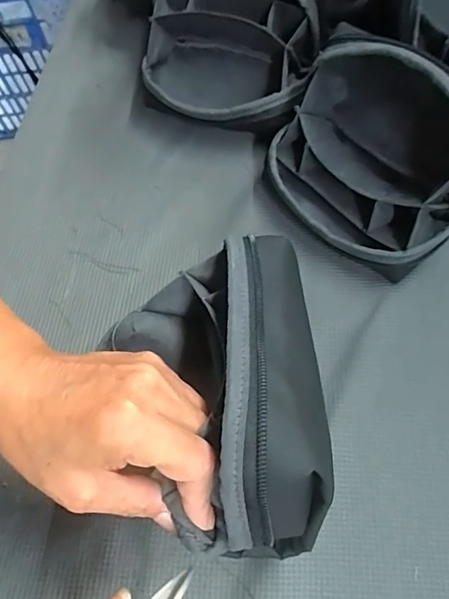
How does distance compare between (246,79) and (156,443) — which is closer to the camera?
(156,443)

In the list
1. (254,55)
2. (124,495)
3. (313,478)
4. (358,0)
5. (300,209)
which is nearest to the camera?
(313,478)

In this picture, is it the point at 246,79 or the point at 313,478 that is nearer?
the point at 313,478

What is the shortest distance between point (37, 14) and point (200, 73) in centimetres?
132.5

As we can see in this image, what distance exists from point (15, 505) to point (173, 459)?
0.19 metres

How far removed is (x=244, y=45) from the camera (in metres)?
0.44

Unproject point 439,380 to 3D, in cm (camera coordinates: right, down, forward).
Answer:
(19.1, 7.2, 39.2)

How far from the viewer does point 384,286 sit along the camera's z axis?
0.36 meters

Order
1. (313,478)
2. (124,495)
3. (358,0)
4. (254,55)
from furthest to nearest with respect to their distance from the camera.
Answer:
(254,55) > (358,0) > (124,495) > (313,478)

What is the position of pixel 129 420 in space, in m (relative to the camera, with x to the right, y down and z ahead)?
(-0.038, 0.048, 0.183)

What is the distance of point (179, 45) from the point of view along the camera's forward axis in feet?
1.57

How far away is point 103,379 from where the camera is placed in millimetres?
201

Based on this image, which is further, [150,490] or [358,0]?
[358,0]

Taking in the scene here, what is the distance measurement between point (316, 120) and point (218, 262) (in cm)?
17.7

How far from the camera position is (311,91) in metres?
0.36

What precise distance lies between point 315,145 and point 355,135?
0.147 ft

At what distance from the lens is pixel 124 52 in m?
0.54

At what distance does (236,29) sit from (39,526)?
0.45 m

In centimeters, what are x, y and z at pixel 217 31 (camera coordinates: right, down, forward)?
(-0.7, -27.0, 45.0)

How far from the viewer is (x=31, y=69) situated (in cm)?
163.8

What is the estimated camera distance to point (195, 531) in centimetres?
21.2

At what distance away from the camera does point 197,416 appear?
0.702ft

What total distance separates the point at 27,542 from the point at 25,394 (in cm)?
16.0
